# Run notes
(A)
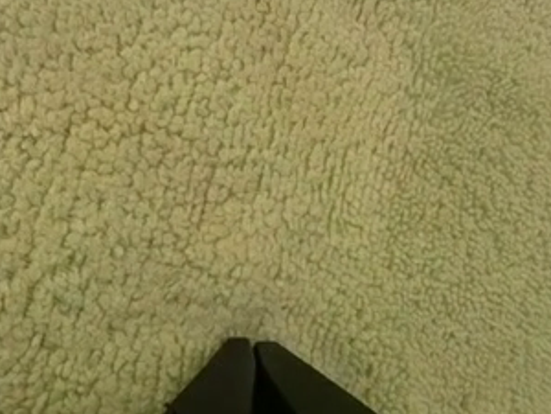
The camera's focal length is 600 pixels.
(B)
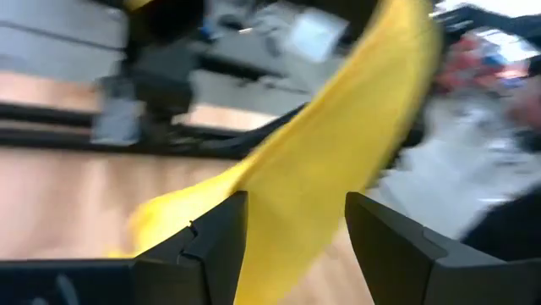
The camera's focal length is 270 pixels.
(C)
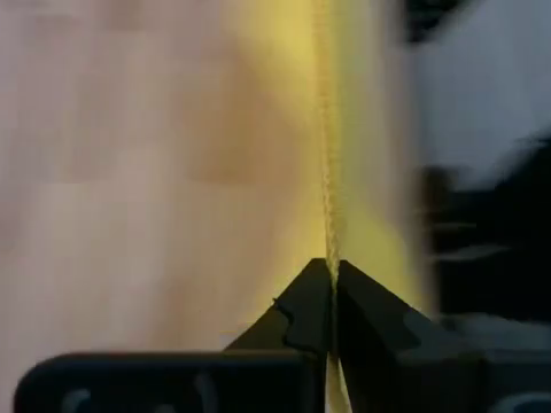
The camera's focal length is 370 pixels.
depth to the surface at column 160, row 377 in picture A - 0.091 m.
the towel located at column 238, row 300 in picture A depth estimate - 0.099 m.
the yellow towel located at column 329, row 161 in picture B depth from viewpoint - 0.118 m.
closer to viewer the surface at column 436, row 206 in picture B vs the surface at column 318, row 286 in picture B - The surface at column 318, row 286 in picture B.
